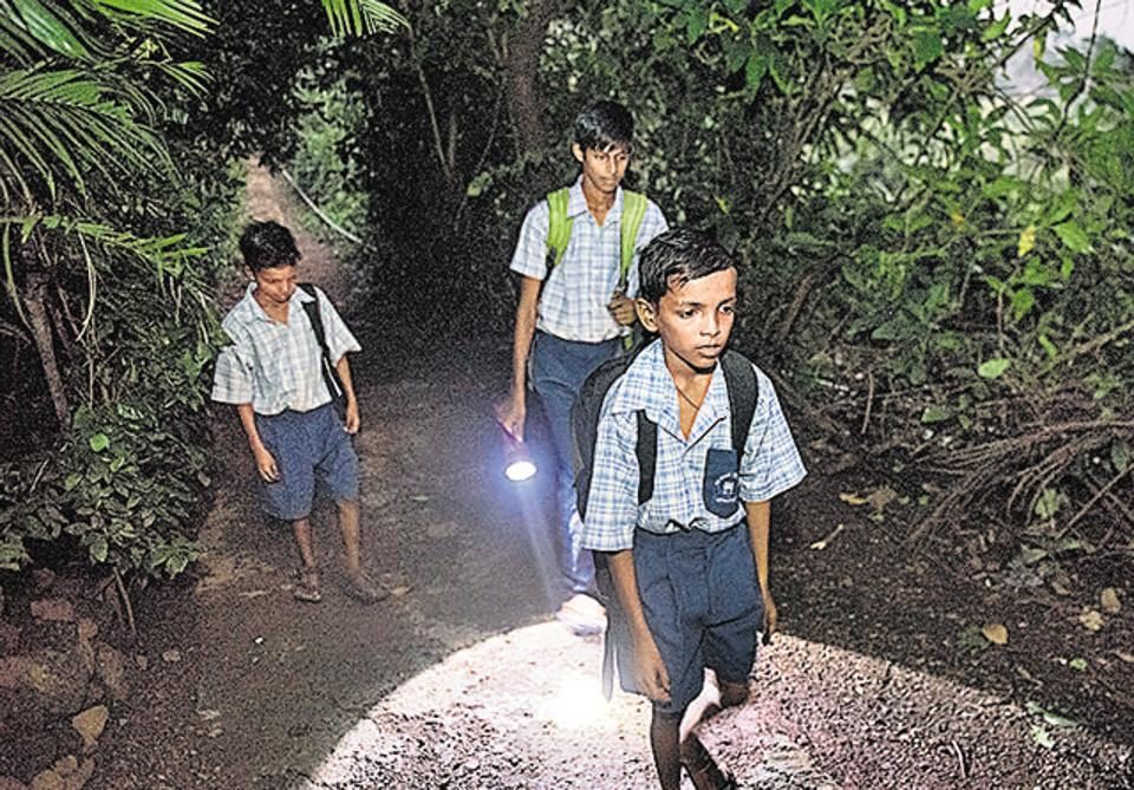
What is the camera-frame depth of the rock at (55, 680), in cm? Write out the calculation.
Edge pixels: (25, 677), (93, 677)
Real size across the line of sight ~ 21.4 cm
Apparent size = 93 - 25 = 68 px
Focal length ~ 1160 px
Distance = focal length * real size / apparent size = 1160 * 21.4 / 68 = 365.1 cm
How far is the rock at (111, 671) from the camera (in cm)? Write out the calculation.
Edge pixels: (105, 643), (113, 700)
Real size across the line of sight ~ 19.0 cm
Apparent size = sqrt((113 - 105)**2 + (700 - 643)**2) = 58 px
Distance = focal length * real size / apparent size = 1160 * 19.0 / 58 = 380.0 cm
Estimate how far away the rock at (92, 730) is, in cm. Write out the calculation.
Edge pixels: (72, 727), (107, 707)
Real size across the line of sight ~ 12.8 cm
Apparent size = sqrt((107 - 72)**2 + (727 - 707)**2) = 40 px
Distance = focal length * real size / apparent size = 1160 * 12.8 / 40 = 371.2 cm
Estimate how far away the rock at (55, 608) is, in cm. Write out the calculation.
Edge pixels: (31, 610), (74, 610)
Real size across the line of sight ~ 14.4 cm
Apparent size = 74 - 31 = 43 px
Distance = focal length * real size / apparent size = 1160 * 14.4 / 43 = 388.5 cm
